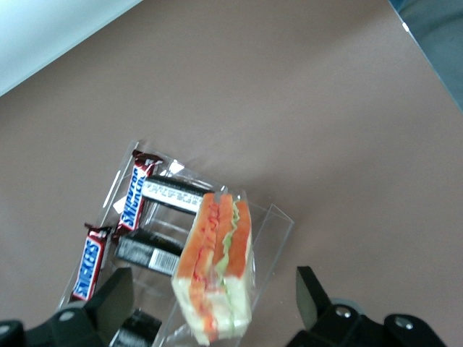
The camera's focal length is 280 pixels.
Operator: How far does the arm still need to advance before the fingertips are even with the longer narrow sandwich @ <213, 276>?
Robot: 3.5cm
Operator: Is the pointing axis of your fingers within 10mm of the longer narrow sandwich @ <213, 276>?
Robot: nope
